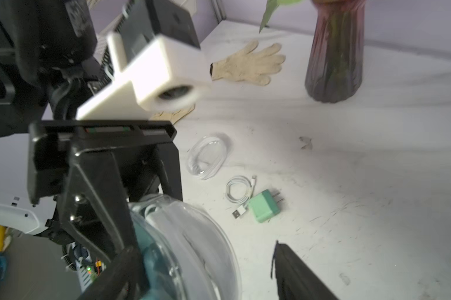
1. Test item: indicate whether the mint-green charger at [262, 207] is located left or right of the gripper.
right
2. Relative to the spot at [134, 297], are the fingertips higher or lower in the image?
higher
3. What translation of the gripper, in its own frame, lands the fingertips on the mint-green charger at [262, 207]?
10.6 cm to the right, 16.6 cm down and 20.9 cm forward
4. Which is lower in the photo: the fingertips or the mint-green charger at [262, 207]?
the fingertips
